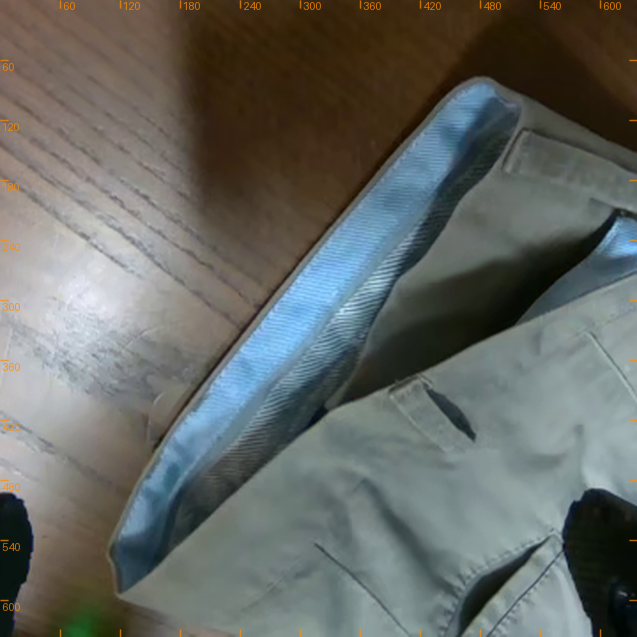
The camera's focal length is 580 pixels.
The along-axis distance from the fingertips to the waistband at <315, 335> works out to 94 millimeters.
